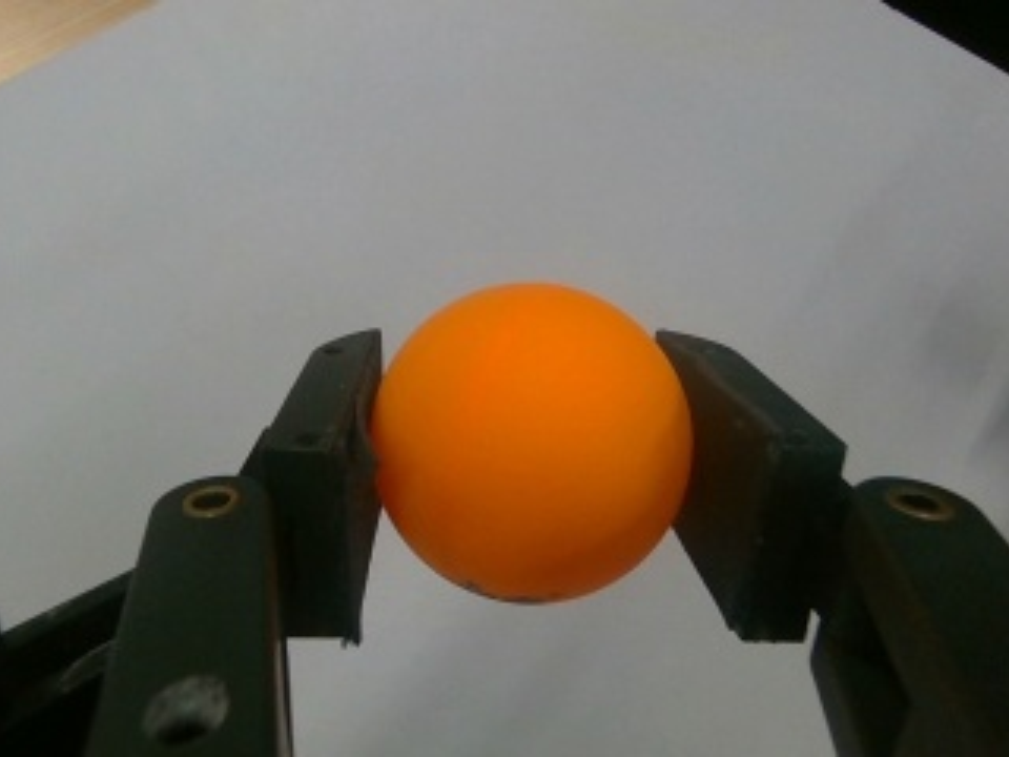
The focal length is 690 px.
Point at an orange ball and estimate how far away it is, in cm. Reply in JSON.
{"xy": [534, 433], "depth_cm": 8.1}
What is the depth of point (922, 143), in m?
0.336
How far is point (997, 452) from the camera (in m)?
0.266
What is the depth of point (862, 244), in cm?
30.2
